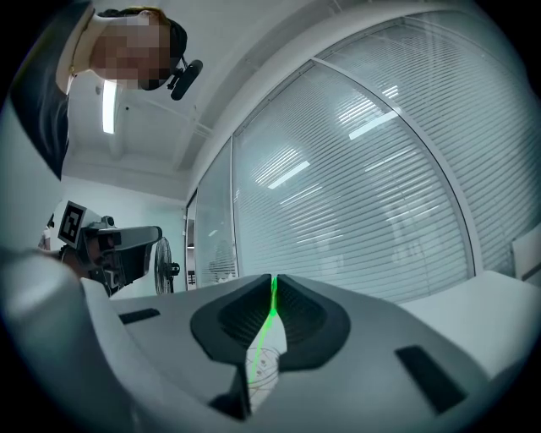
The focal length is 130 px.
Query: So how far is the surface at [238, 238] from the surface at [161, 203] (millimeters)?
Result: 2335 millimeters.
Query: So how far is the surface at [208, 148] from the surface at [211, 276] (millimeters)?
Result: 1920 millimeters.
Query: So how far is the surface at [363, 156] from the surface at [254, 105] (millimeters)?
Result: 1127 millimeters.
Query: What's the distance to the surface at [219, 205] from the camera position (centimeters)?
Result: 113.4 centimeters.
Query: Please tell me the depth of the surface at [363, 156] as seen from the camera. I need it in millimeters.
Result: 401 millimeters.
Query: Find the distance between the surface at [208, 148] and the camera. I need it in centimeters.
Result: 185.2 centimeters.
